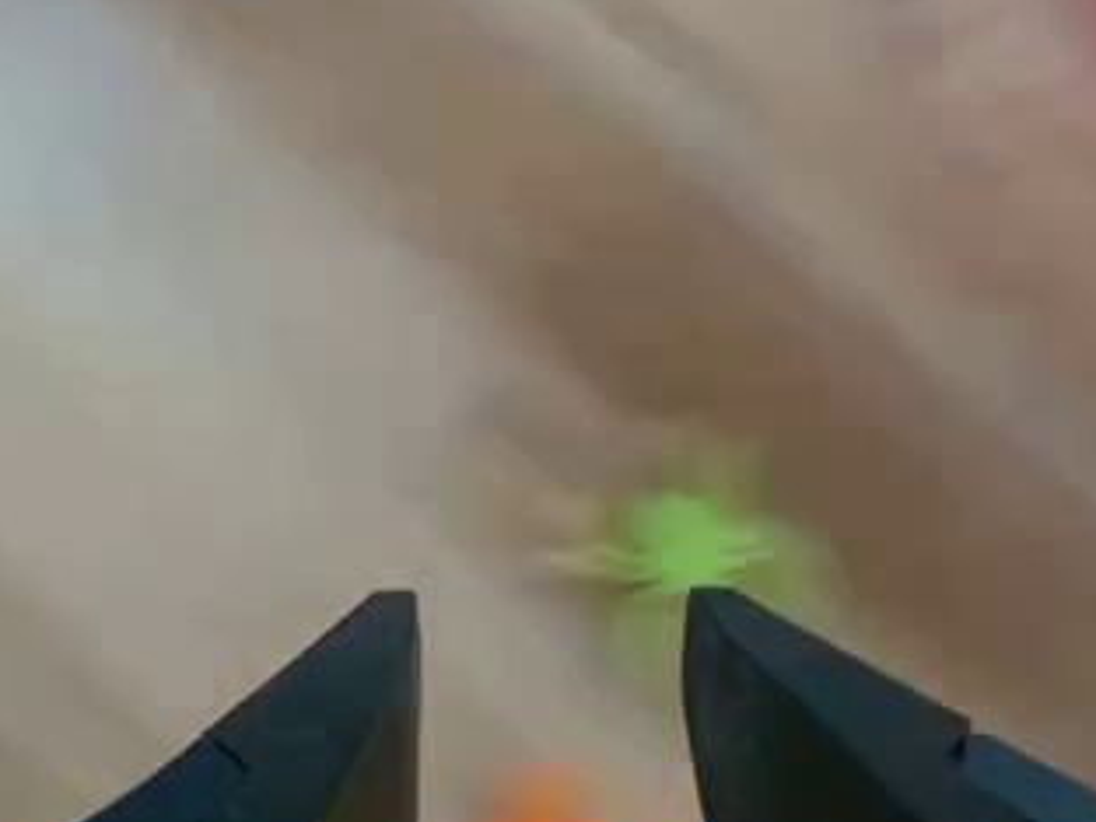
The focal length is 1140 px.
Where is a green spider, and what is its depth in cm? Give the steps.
Pixel: (684, 540)
Opposite edges: (613, 646), (775, 519)
Size in pixels = √((775 - 613)² + (646 - 519)²) = 206 px
Real size ≈ 2.9 cm
Distance = focal length · real size / size in pixels = 1140 · 2.9 / 206 = 16.0 cm
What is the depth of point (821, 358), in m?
0.161
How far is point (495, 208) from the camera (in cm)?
16.7
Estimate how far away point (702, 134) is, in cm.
16.4
